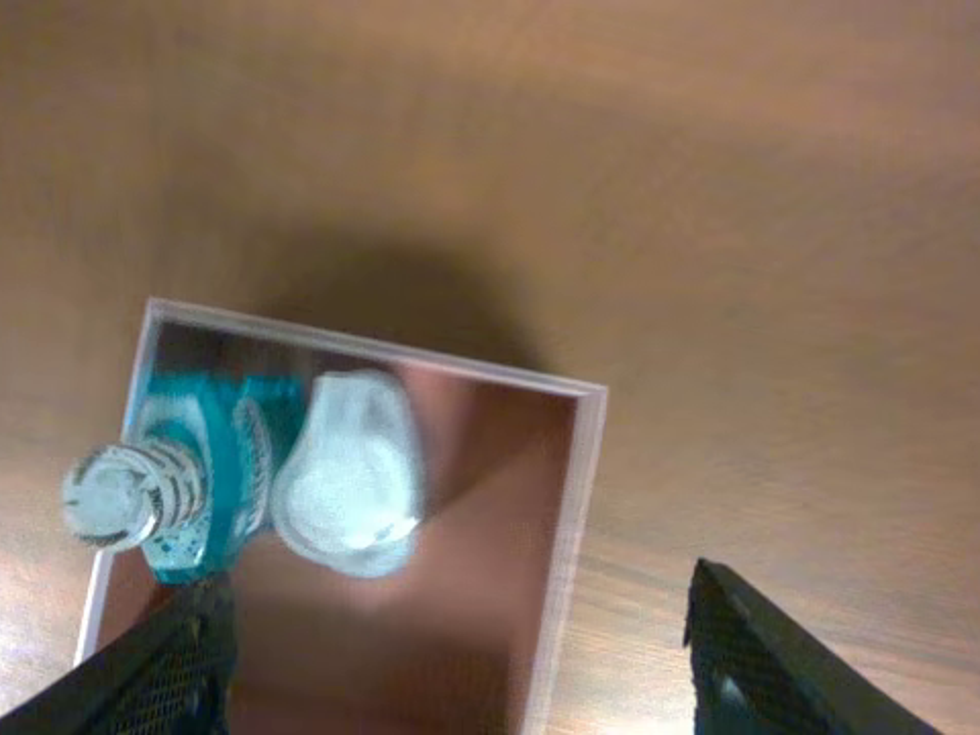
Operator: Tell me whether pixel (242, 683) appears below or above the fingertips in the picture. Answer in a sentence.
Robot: In the picture, pixel (242, 683) is below the fingertips.
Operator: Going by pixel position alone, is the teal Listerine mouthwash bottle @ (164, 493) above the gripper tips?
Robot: Yes.
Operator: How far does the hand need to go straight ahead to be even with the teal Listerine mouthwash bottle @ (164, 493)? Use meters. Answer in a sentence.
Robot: The axial distance from the jaws to the teal Listerine mouthwash bottle @ (164, 493) is 0.088 m.
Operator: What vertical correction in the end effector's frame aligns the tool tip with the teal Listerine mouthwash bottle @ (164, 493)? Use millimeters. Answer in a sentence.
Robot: The up/down move of the end effector in its own frame that lines it up with the teal Listerine mouthwash bottle @ (164, 493) is 43 mm down.
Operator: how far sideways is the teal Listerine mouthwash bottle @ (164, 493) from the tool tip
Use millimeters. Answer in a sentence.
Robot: The lateral offset of the teal Listerine mouthwash bottle @ (164, 493) from the gripper fingertips is 80 mm left.
